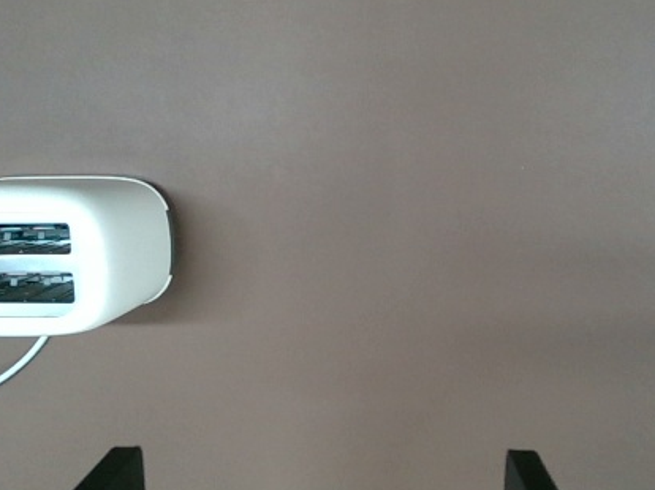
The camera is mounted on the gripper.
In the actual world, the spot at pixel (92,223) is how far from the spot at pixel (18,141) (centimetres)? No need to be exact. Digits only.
23
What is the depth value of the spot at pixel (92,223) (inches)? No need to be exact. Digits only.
20
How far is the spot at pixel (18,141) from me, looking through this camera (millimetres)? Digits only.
678
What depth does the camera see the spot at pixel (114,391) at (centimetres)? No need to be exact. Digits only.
71
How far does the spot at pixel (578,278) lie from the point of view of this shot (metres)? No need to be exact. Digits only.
0.64
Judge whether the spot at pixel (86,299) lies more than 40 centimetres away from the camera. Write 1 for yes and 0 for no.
1
